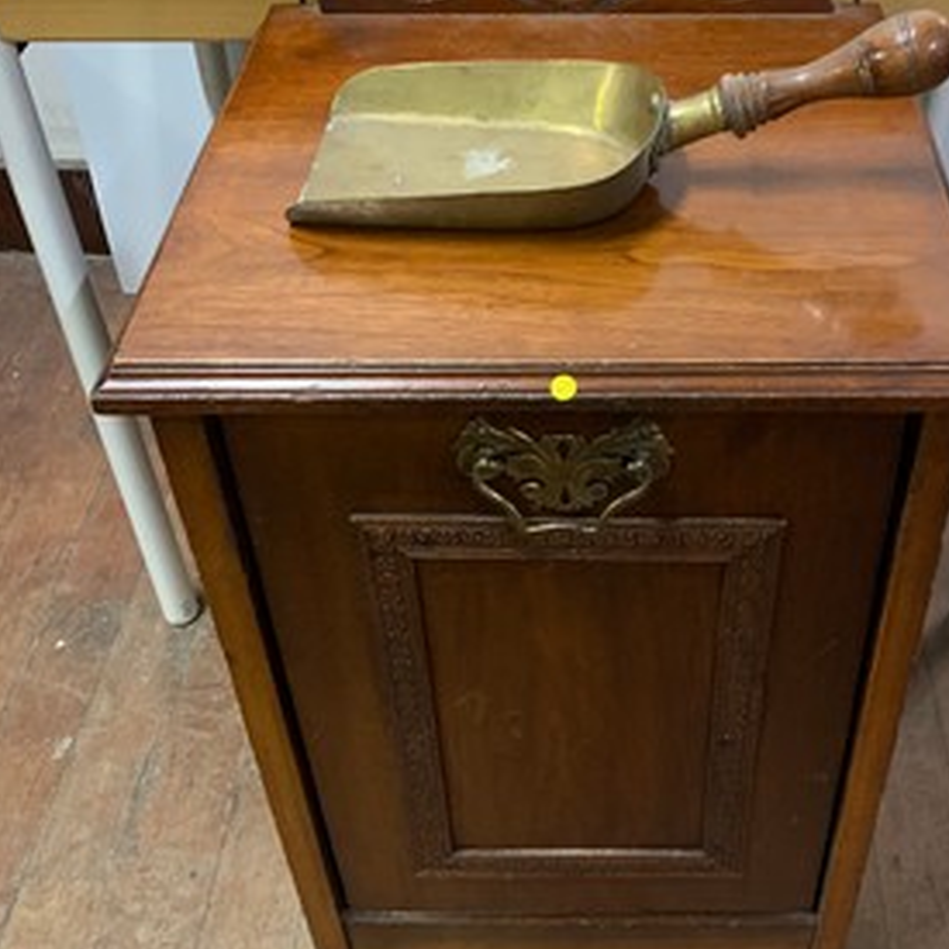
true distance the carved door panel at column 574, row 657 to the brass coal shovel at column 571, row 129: 10.4in.
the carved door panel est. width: 11.5in.
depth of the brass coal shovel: 35.3in.
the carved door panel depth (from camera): 37.5in.
